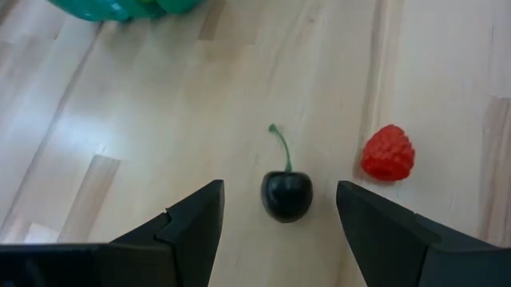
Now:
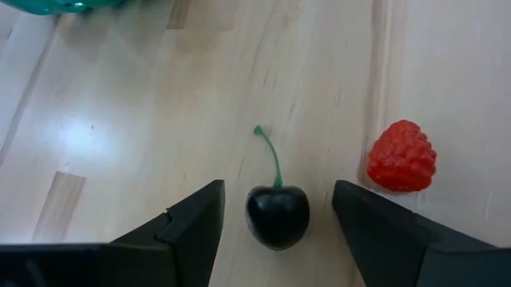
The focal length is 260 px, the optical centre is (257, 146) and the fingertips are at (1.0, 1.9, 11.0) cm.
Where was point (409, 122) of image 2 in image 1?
[395, 126]
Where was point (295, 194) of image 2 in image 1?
[302, 178]
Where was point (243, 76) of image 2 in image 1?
[262, 82]
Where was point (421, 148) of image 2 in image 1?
[403, 145]
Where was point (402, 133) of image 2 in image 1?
[389, 135]
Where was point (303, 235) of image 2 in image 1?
[306, 211]
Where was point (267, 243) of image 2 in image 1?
[277, 217]
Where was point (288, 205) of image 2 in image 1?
[296, 186]
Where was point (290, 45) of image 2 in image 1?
[302, 59]
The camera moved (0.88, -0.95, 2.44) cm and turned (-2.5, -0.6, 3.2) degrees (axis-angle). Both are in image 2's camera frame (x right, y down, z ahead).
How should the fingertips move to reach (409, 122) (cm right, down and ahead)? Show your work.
In image 1: (395, 126)
Lens distortion: small
Corrected for the turn = (395, 126) rotated by (2.5, 0.6, -3.2) degrees = (398, 107)
Parallax in y = 107 − 122 = -15 px
Pixels from centre = 107 − 146 = -39 px
Depth = (focal length × move down − pixels from centre × move ahead) / parallax = (260 × (-0.95) − (-39) × 2.44) / (-15) = (-247 − (-95.16)) / (-15) = -151.84 / (-15) = 10.1 cm
Right of the camera = (x − centre x) × depth / focal length = (409 − 257) × 10.1 / 260 = 5.9 cm
Down from the camera = (y − centre y) × depth / focal length = (122 − 146) × 10.1 / 260 = -0.9 cm
From the fingertips = (right, down, depth) − fingertips = (5.9, -0.9, 10.1) − (1.0, 1.9, 11.0) = (4.9, -2.8, -0.9) cm
Is that point where the fingertips would close? no
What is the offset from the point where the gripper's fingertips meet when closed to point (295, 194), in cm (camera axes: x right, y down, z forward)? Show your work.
In image 1: (302, 178)
Lens distortion: small
Corrected for the turn = (302, 178) rotated by (2.5, 0.6, -3.2) degrees = (306, 164)
Parallax in y = 164 − 194 = -30 px
Pixels from centre = 164 − 146 = 18 px
Depth = (focal length × move down − pixels from centre × move ahead) / parallax = (260 × (-0.95) − 18 × 2.44) / (-30) = (-247 − 43.92) / (-30) = -290.92 / (-30) = 9.7 cm
Right of the camera = (x − centre x) × depth / focal length = (295 − 257) × 9.7 / 260 = 1.4 cm
Down from the camera = (y − centre y) × depth / focal length = (194 − 146) × 9.7 / 260 = 1.8 cm
From the fingertips = (right, down, depth) − fingertips = (1.4, 1.8, 9.7) − (1.0, 1.9, 11.0) = (0.4, -0.1, -1.3) cm
Is that point where the fingertips would close? yes
